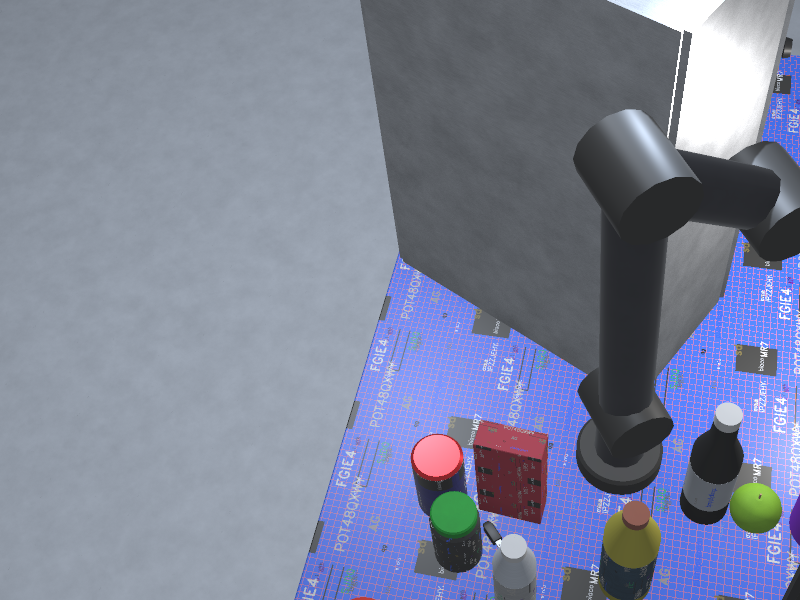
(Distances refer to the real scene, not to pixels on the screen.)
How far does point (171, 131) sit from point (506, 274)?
172.1cm

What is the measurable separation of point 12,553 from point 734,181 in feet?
5.905

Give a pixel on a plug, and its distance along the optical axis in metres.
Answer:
[492,533], 1.411 metres

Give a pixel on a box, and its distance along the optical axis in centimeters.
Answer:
(511, 471), 132.7 centimeters

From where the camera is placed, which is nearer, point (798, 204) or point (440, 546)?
point (798, 204)

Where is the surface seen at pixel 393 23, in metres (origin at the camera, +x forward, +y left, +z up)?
(1.288, 0.008, 0.326)

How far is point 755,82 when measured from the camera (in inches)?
47.80

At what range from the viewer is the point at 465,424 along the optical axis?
1523 mm

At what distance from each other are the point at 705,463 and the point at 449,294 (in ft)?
1.660

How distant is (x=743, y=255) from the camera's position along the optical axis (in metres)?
1.647

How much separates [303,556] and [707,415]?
40.18 inches

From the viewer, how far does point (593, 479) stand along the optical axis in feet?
4.695

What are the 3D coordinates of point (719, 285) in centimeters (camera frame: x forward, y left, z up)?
(155.8, -45.5, 2.1)

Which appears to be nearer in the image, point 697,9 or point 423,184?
point 697,9

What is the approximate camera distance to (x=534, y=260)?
1438 millimetres

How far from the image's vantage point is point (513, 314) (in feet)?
5.177

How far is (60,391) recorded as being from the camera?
8.265 feet

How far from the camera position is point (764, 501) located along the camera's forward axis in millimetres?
1353
